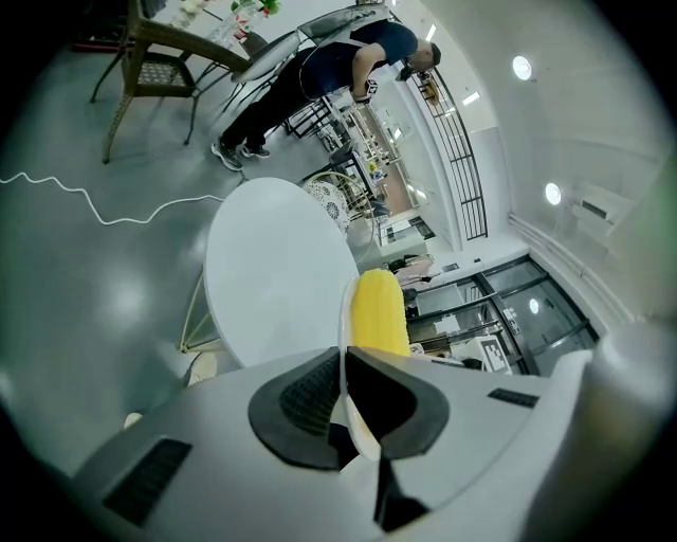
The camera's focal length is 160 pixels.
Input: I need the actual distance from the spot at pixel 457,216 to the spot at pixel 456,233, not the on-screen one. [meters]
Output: 0.596 m.
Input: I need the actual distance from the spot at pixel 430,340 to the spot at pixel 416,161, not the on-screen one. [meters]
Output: 5.315 m.
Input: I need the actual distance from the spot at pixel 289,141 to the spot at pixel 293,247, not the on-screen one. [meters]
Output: 2.493 m.
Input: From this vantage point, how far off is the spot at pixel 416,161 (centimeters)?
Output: 431.2 cm.
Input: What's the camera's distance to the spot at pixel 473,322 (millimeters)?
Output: 3152 mm.
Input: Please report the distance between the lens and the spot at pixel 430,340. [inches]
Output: 134.1 in.
